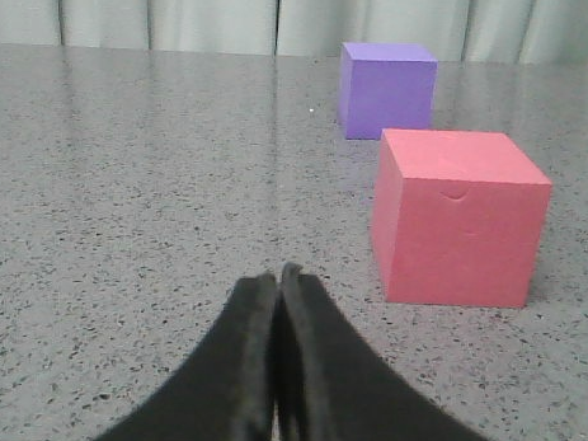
- the spot at (x=400, y=403) depth value: 3.0 inches.
- more remote of the spot at (x=374, y=426) and the spot at (x=492, y=163): The spot at (x=492, y=163).
- the spot at (x=12, y=390) camera range: 8.5 inches.
- distance from the spot at (x=12, y=390) to the spot at (x=400, y=403): 7.1 inches.
- the spot at (x=84, y=308) depth value: 10.2 inches.
- point-to-point distance the spot at (x=339, y=380)–the spot at (x=436, y=322): 7.5 inches.
- lens-to-spot at (x=436, y=322) distance: 10.4 inches.
